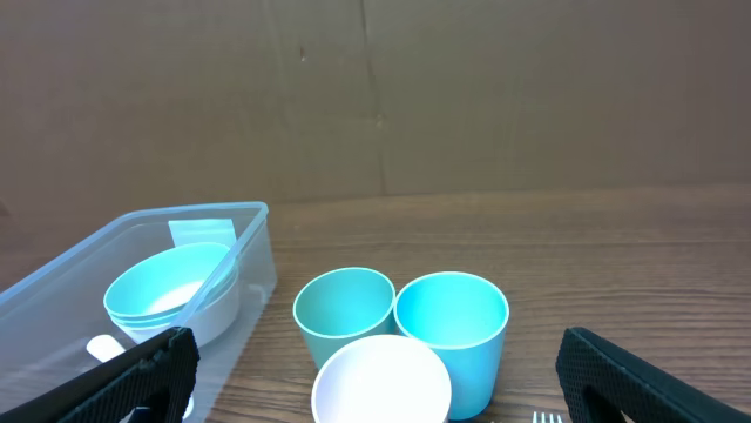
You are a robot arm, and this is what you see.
Question: Which do the jaws come closer to, the teal cup at pixel (452, 304) or the container at pixel (53, 313)?
Answer: the teal cup

